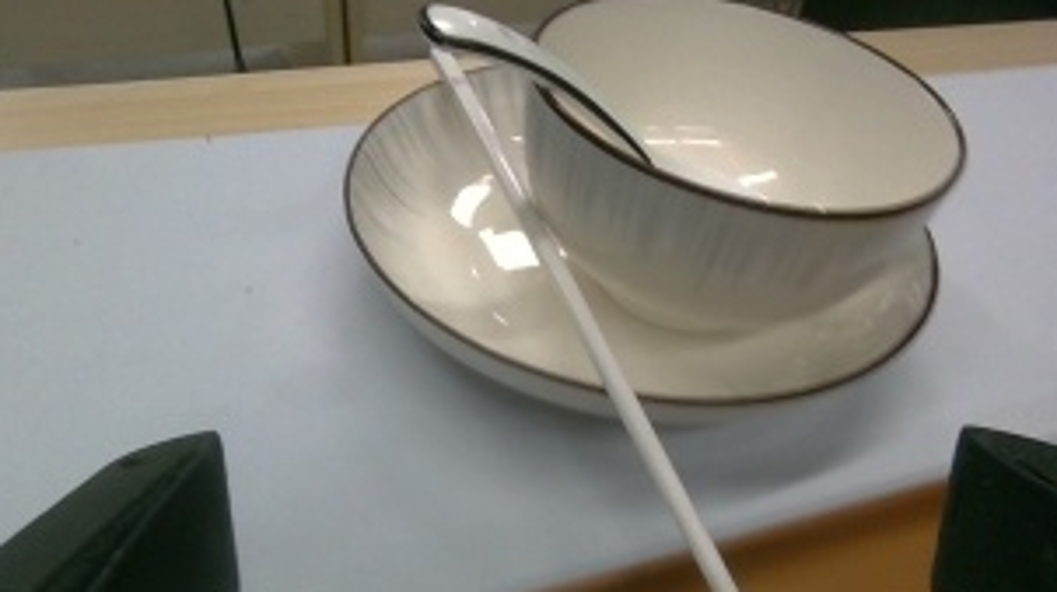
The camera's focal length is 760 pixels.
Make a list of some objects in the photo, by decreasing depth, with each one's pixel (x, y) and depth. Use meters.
1. white ceramic plate: [425, 208], 0.257 m
2. white ceramic spoon: [446, 26], 0.166 m

